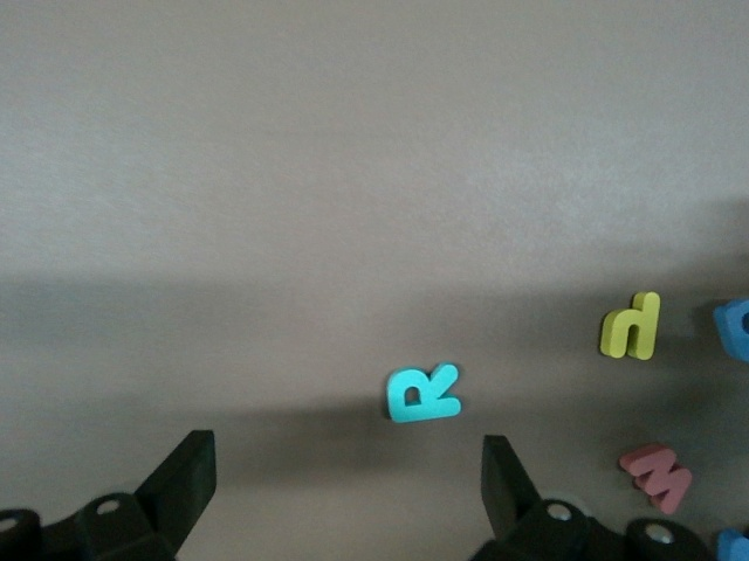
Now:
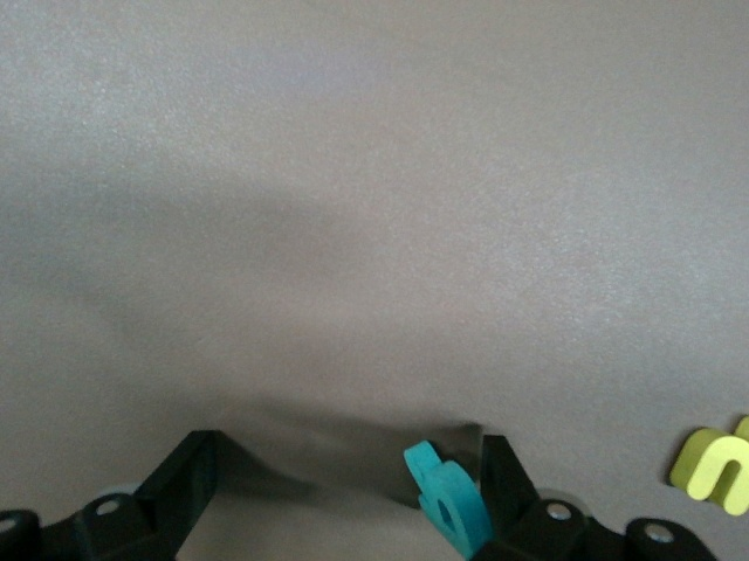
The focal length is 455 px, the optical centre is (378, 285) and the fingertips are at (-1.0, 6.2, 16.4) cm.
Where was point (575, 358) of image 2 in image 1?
[511, 294]
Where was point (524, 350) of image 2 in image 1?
[477, 299]
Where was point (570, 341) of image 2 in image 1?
[504, 284]
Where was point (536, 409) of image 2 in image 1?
[497, 335]
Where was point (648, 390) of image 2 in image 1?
[566, 299]
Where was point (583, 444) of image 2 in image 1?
[536, 348]
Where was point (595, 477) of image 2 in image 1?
[551, 366]
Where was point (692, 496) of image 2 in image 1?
[615, 356]
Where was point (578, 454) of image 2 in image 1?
[535, 355]
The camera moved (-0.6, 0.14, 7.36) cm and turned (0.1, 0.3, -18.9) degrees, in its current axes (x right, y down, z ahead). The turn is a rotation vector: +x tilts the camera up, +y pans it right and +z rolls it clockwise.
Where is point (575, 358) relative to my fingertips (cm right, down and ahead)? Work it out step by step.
In image 1: (511, 294)
Lens distortion: small
Without the rotation = (511, 294) rotated by (-0.1, -0.3, 18.9) degrees = (498, 337)
Parallax in x = 498 − 575 = -77 px
Pixels from centre = 498 − 378 = 120 px
Depth = (focal length × move right − pixels from centre × move ahead) / parallax = (455 × (-0.6) − 120 × 7.36) / (-77) = (-273 − 883.2) / (-77) = -1156.2 / (-77) = 15.0 cm
Right of the camera = (x − centre x) × depth / focal length = (575 − 378) × 15.0 / 455 = 6.5 cm
Down from the camera = (y − centre y) × depth / focal length = (358 − 285) × 15.0 / 455 = 2.4 cm
From the fingertips = (right, down, depth) − fingertips = (6.5, 2.4, 15.0) − (-1.0, 6.2, 16.4) = (7.5, -3.8, -1.4) cm
Would the fingertips close on that exact spot? no
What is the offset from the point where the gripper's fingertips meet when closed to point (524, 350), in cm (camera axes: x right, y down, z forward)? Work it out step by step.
In image 1: (477, 299)
Lens distortion: small
Without the rotation = (477, 299) rotated by (-0.1, -0.3, 18.9) degrees = (465, 331)
Parallax in x = 465 − 524 = -59 px
Pixels from centre = 465 − 378 = 87 px
Depth = (focal length × move right − pixels from centre × move ahead) / parallax = (455 × (-0.6) − 87 × 7.36) / (-59) = (-273 − 640.32) / (-59) = -913.32 / (-59) = 15.5 cm
Right of the camera = (x − centre x) × depth / focal length = (524 − 378) × 15.5 / 455 = 5.0 cm
Down from the camera = (y − centre y) × depth / focal length = (350 − 285) × 15.5 / 455 = 2.2 cm
From the fingertips = (right, down, depth) − fingertips = (5.0, 2.2, 15.5) − (-1.0, 6.2, 16.4) = (6.0, -4.0, -0.9) cm
Would the fingertips close on that exact spot? no
